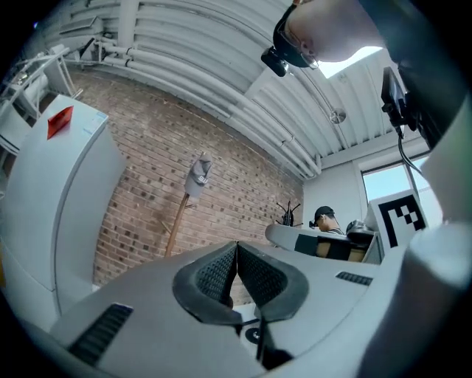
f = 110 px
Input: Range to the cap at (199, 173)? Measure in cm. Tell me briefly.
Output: From the viewpoint of this photo, the cap at (199, 173) is 60.0 cm away.
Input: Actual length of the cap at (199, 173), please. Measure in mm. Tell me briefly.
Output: The span of the cap at (199, 173) along its longest direction is 258 mm.
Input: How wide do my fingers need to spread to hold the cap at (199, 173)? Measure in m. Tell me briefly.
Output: The width across the cap at (199, 173) works out to 0.103 m.
